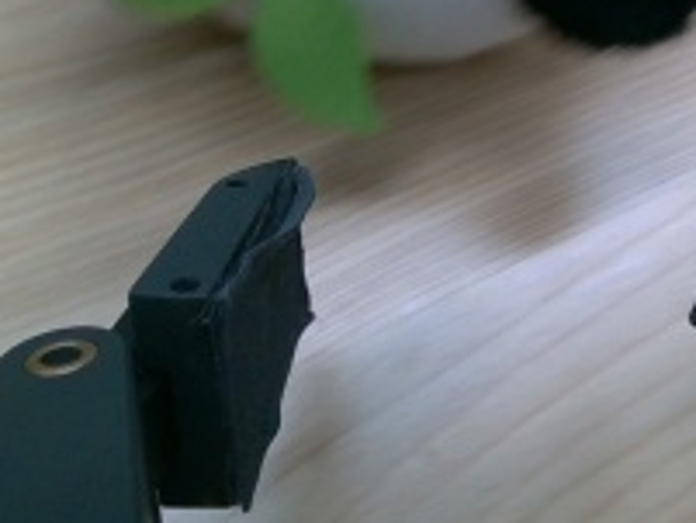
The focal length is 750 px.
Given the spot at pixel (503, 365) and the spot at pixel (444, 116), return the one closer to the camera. The spot at pixel (503, 365)
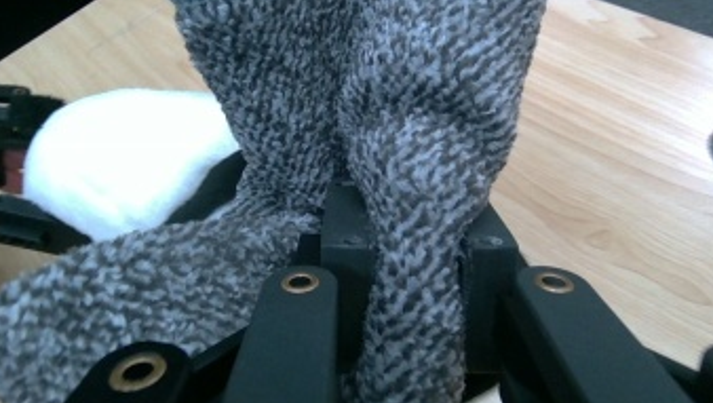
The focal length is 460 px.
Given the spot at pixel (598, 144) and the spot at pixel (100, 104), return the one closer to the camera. The spot at pixel (100, 104)
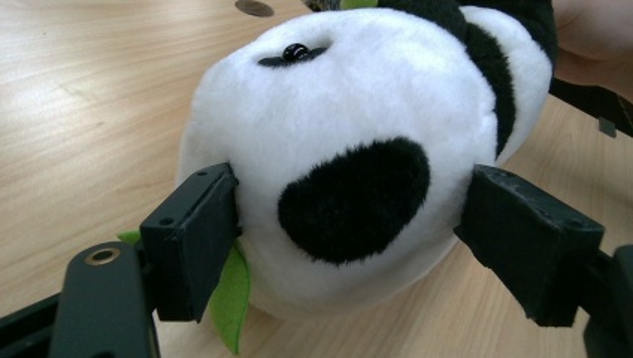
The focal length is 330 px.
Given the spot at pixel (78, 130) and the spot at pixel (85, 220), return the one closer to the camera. The spot at pixel (85, 220)
